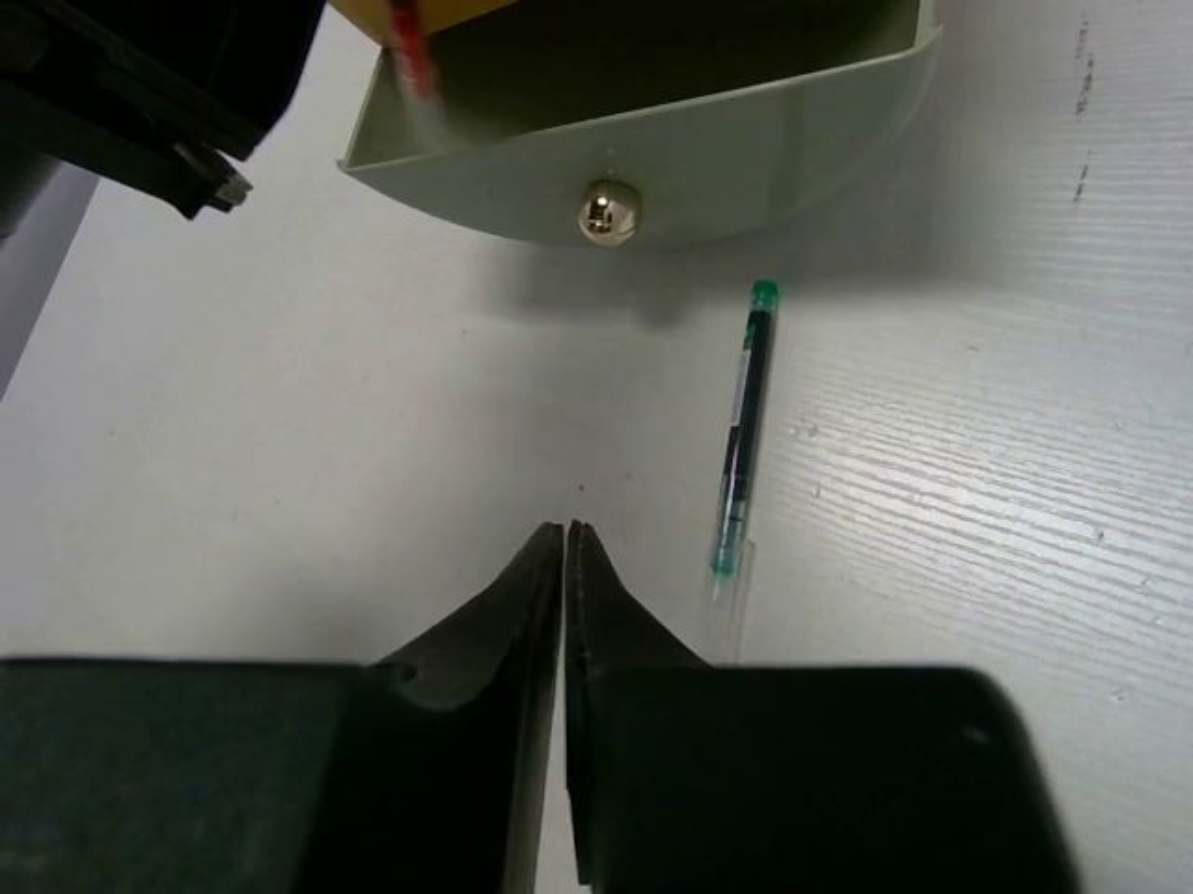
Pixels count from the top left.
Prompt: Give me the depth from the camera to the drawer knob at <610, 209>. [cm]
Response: 25.0 cm

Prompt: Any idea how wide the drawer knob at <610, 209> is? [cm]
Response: 2.1 cm

